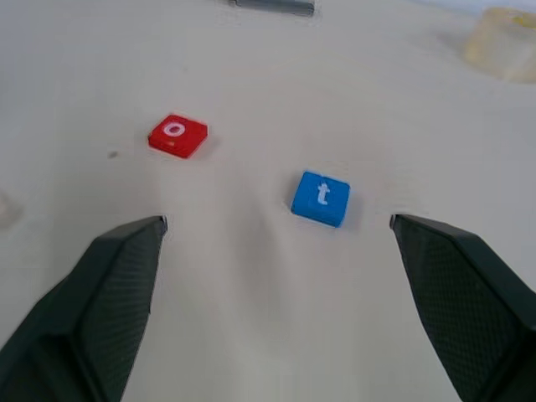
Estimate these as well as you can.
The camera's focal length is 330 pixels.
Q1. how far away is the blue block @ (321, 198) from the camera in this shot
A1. approximately 20.1 cm

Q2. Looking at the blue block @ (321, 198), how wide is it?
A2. approximately 3.1 cm

